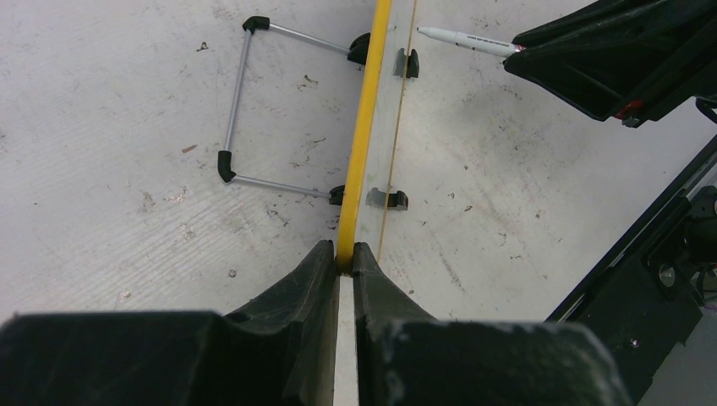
> How far should the hand move laterally to line up with the white marker?
[A] left: 100 mm [B] right: 100 mm
B
> If the hand keeps moving straight where it points, how far until the fingertips are level with the white marker?
[A] 184 mm [B] 536 mm [C] 314 mm
A
